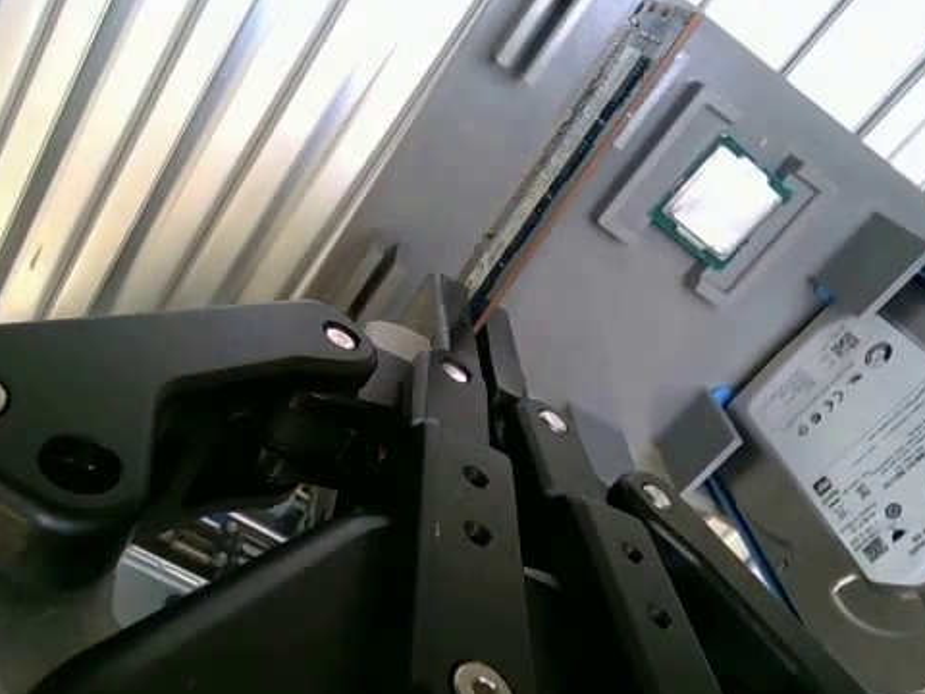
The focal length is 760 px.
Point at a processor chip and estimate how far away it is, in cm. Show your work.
Location: (725, 197)
Opposite edges: (685, 244), (757, 163)
Span in pixels = sqrt((757 - 685)**2 + (244 - 163)**2) = 108 px
True span ~ 3.6 cm
Distance from the camera = focal length * true span / span in pixels = 760 * 3.6 / 108 = 25.3 cm
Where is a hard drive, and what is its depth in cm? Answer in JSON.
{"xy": [887, 475], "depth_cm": 23.7}
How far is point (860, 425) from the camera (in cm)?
25.3
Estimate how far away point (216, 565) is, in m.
0.32
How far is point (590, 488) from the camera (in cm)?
11.2
